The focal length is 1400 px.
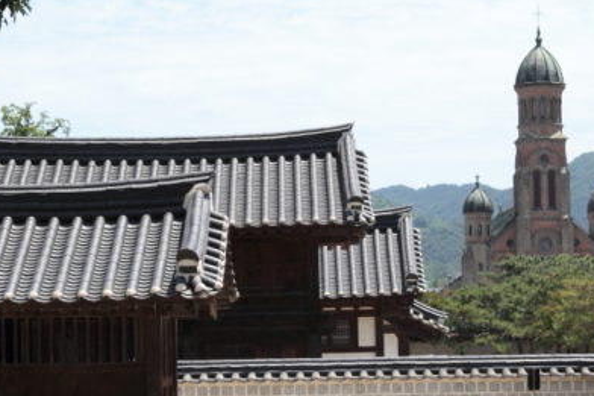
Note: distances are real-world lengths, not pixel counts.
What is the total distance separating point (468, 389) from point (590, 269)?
49912mm

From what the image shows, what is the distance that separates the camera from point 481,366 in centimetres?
2466

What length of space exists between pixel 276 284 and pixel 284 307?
48cm

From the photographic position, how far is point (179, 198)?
18.6 metres

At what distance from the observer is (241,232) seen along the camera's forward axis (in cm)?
2672

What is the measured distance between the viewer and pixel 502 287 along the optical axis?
6976 centimetres

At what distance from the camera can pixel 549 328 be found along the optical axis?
60.5 meters

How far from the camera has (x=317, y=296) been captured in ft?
90.9

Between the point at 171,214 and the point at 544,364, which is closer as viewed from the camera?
the point at 171,214

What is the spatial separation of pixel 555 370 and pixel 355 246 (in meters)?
8.39

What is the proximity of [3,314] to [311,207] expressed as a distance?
10070mm

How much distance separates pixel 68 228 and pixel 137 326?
6.18 ft

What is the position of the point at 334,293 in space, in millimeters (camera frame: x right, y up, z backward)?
(801, -2065, -30221)

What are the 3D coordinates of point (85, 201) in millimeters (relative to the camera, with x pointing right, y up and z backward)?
(-2811, -54, -19064)

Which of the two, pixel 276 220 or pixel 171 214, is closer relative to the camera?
pixel 171 214

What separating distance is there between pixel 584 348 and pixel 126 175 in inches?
1186

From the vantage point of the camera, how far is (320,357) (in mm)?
26376

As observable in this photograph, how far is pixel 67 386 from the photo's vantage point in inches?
701

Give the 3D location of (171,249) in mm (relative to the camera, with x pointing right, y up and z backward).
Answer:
(-1562, -654, -17754)

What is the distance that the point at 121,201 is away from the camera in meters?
18.9
